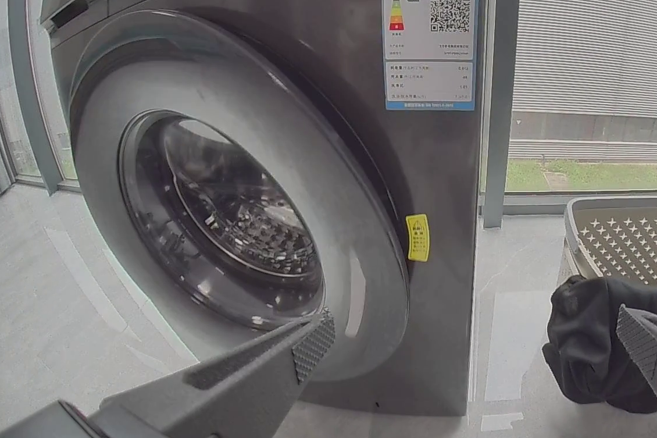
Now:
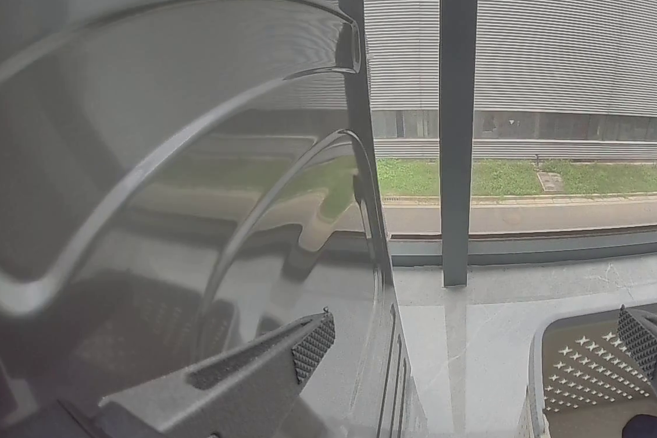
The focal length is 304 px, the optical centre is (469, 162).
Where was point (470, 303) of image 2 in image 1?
[504, 240]
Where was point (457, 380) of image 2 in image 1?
[501, 289]
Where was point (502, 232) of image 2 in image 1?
[525, 191]
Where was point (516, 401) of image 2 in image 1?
[547, 302]
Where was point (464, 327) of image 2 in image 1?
[502, 255]
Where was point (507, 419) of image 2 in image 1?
[542, 313]
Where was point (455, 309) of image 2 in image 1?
[494, 244]
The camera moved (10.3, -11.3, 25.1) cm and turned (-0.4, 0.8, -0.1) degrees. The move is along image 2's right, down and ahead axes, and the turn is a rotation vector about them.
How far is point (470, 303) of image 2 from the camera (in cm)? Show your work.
Same point in image 1: (504, 240)
Lens distortion: too large to triangulate
Depth: about 75.3 cm
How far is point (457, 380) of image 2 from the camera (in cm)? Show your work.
Same point in image 1: (501, 289)
Lens distortion: too large to triangulate
Depth: about 55.9 cm
